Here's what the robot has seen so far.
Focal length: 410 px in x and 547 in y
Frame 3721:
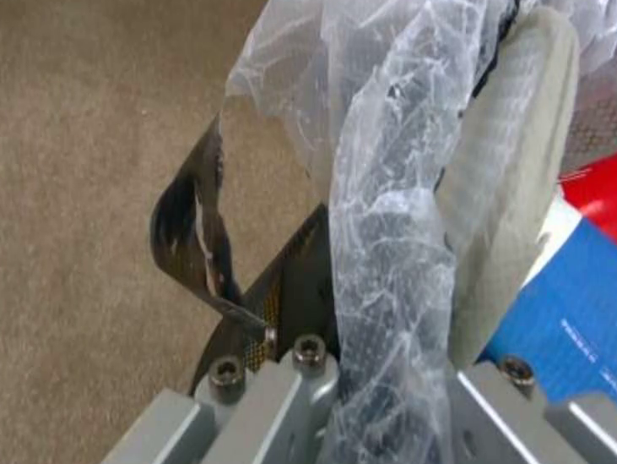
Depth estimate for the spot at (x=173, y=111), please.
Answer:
0.619m
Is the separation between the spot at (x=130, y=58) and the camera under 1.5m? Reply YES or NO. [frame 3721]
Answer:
YES
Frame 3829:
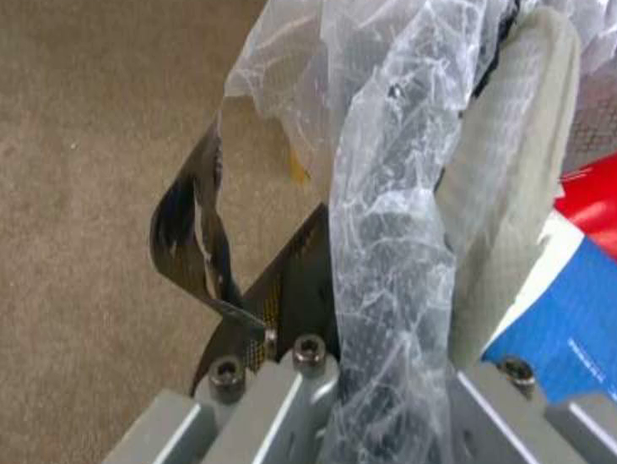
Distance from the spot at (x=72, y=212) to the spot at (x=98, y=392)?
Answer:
0.178m
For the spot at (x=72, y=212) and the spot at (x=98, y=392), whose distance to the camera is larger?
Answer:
the spot at (x=72, y=212)
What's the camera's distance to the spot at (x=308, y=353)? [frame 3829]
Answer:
0.102m
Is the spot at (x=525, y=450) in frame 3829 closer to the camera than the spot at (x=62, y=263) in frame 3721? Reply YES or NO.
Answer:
YES
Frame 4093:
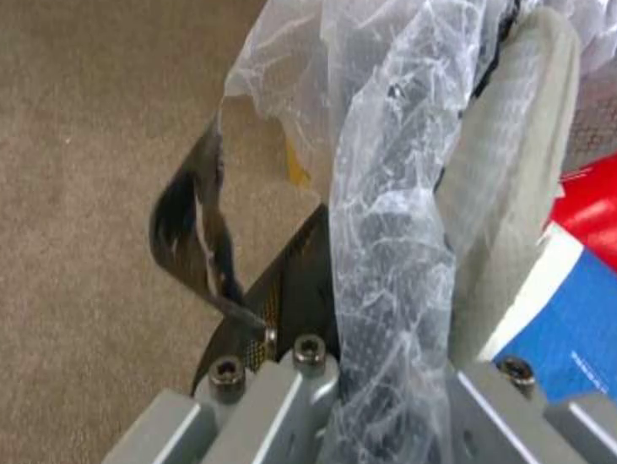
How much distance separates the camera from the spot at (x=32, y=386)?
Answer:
0.393m
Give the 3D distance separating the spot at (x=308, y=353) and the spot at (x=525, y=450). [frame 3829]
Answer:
0.050m
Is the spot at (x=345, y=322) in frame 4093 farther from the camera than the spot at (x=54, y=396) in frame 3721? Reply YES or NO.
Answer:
NO
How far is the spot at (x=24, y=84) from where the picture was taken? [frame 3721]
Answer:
0.562m
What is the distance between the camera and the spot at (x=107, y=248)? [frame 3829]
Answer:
0.490m
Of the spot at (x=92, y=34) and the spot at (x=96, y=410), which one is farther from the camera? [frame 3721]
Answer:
the spot at (x=92, y=34)
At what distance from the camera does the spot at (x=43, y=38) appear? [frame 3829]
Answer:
0.600m
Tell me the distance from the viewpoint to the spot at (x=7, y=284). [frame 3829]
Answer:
0.436m
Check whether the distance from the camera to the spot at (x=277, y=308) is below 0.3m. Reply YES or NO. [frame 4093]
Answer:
YES
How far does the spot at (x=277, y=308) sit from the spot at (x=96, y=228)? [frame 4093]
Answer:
0.440m
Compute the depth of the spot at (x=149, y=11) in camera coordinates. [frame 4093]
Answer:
0.687m
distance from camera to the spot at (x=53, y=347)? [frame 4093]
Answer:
0.416m
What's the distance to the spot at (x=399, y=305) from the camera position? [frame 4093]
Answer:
0.101m
